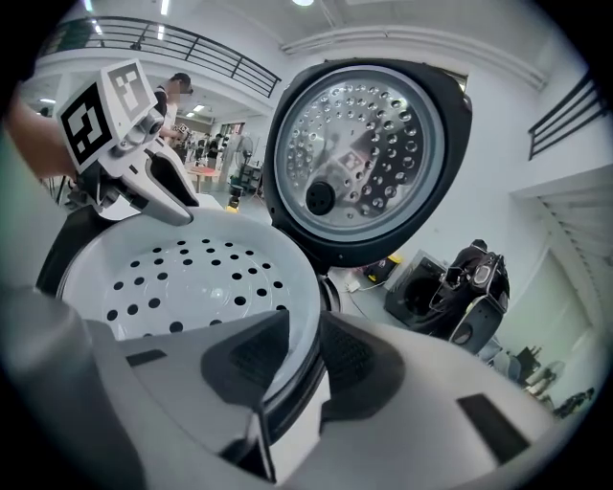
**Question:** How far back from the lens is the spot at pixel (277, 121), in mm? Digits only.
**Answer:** 187

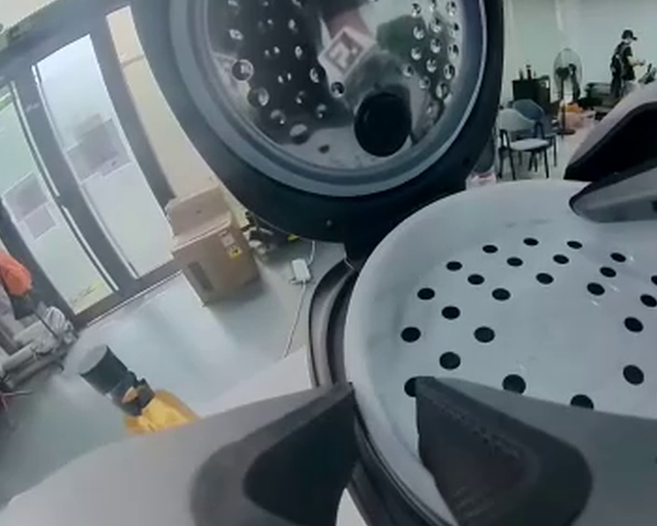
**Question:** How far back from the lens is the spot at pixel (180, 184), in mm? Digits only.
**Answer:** 2470

